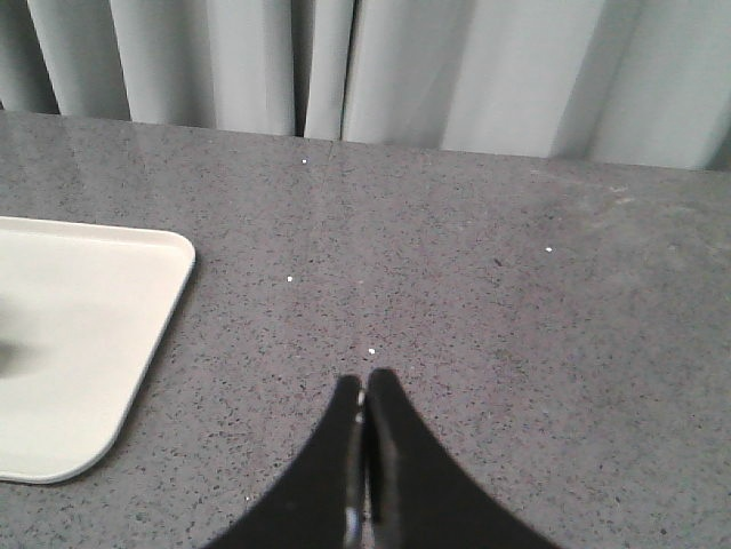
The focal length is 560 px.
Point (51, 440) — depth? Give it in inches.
13.3 in
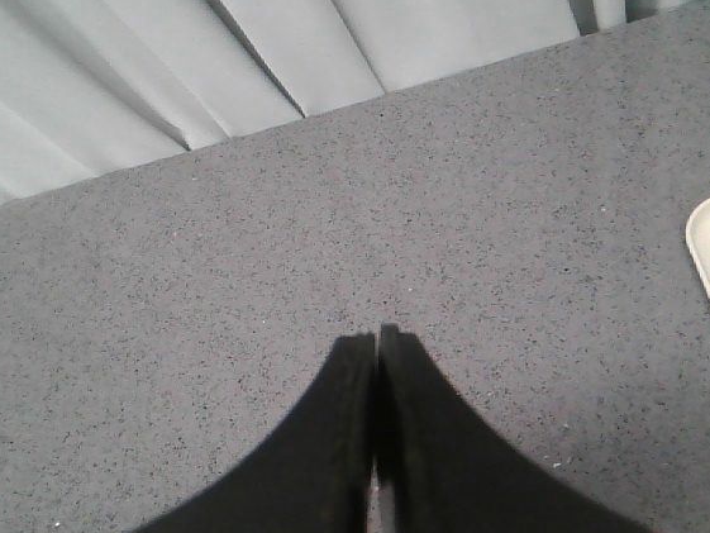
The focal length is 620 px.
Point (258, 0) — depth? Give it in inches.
20.0 in
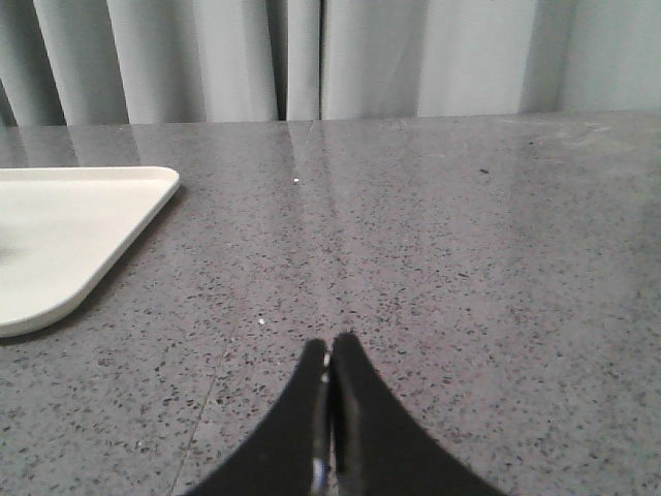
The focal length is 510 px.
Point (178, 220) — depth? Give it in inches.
14.9 in
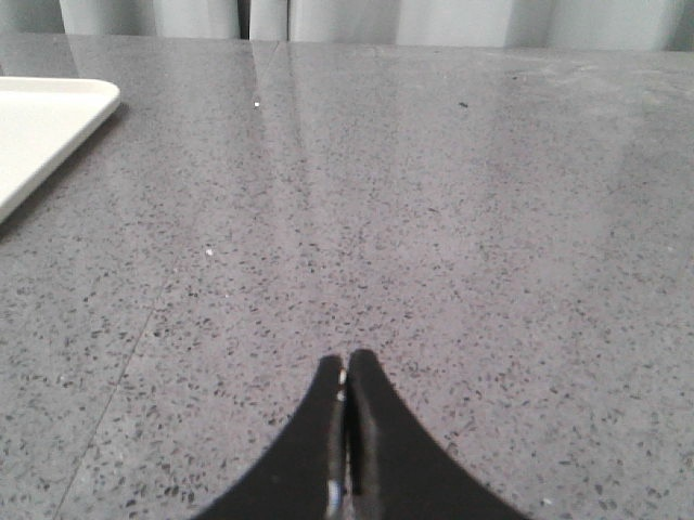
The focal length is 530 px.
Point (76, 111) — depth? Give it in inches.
15.1 in
